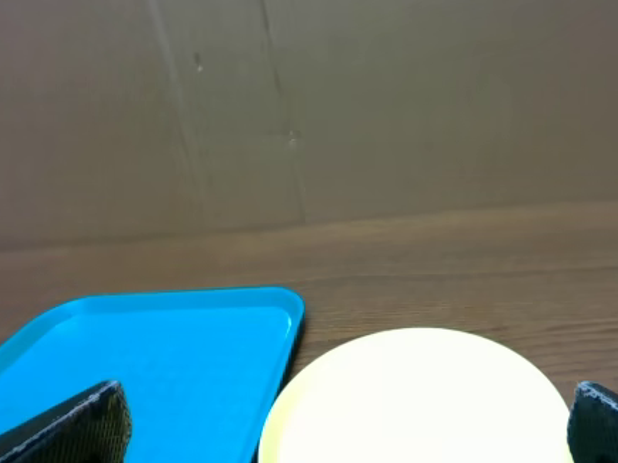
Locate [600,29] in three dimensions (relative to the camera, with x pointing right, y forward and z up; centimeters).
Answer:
(32.6, 49.0, 22.7)

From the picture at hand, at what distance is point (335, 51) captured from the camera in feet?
1.838

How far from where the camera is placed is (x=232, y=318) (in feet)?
1.544

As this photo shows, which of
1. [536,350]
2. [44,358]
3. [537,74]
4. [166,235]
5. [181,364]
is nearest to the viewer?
[536,350]

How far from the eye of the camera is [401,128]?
1.910 ft

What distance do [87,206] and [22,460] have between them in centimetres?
72.3

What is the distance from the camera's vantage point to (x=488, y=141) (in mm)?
566

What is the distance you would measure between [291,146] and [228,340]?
287mm

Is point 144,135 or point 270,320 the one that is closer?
point 270,320

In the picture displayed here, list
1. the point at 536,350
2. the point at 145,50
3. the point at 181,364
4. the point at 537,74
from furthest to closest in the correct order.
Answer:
the point at 145,50, the point at 537,74, the point at 181,364, the point at 536,350

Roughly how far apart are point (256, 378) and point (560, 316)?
0.261 m

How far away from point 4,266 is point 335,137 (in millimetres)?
536

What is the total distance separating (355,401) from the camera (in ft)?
1.075

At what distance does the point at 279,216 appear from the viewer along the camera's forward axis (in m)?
0.667

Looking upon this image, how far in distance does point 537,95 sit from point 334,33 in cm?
25.5

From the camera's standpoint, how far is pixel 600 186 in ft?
1.837

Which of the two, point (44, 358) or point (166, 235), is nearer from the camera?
point (44, 358)

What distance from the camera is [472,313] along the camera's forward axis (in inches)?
15.88

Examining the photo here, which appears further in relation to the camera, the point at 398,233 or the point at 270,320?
the point at 398,233

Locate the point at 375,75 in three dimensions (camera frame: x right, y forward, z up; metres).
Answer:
(0.083, 0.563, 0.191)

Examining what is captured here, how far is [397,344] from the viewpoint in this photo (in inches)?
13.89

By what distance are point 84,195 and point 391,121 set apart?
0.468 m

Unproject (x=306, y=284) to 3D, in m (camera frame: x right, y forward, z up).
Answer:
(-0.002, 0.509, -0.059)
